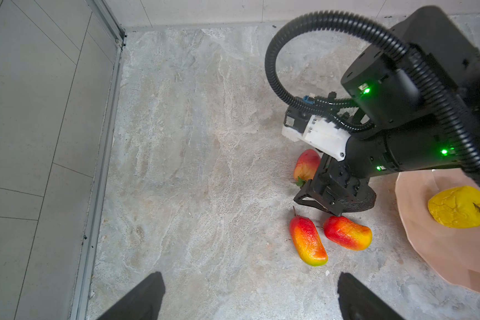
On a slide of this picture viewed from its reverse side, which way from the red mango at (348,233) is the yellow fruit at (453,209), right or left?
left
Where would the yellow fruit at (453,209) land, bottom or top, once the image is given a quarter-turn clockwise?
bottom
To shove the red mango toward the middle of the image, which side of it do you press on, right or left?
right
